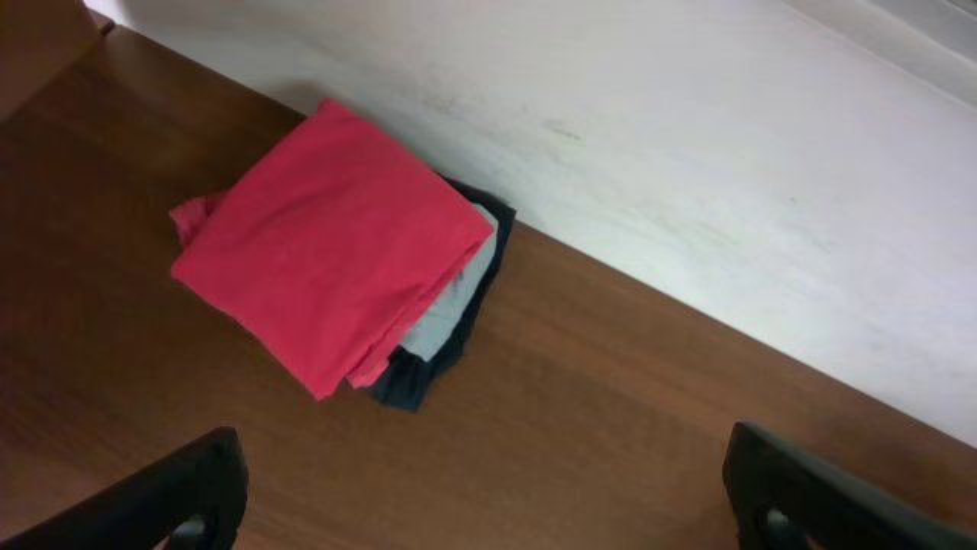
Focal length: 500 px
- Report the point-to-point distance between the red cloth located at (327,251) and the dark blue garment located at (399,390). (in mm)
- 152 mm.
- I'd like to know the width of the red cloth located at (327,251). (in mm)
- 201 mm.
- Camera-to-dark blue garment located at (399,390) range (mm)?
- 488 mm.
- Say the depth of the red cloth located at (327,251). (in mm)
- 445 mm.
